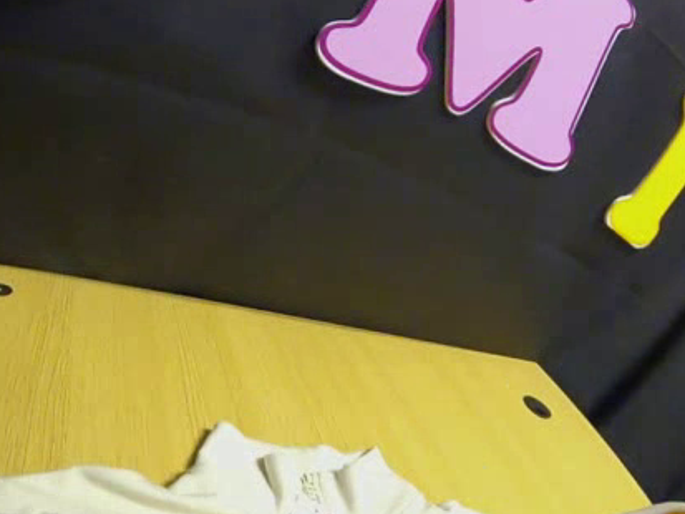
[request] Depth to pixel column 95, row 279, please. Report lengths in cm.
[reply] about 51.9 centimeters
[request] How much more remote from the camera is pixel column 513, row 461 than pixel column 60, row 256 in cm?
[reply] about 8.8 centimeters
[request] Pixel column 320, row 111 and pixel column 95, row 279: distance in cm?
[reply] about 30.7 centimeters
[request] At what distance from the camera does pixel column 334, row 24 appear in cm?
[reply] about 40.5 centimeters
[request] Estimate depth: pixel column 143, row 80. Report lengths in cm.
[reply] about 38.8 centimeters
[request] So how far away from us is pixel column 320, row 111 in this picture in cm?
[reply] about 45.9 centimeters
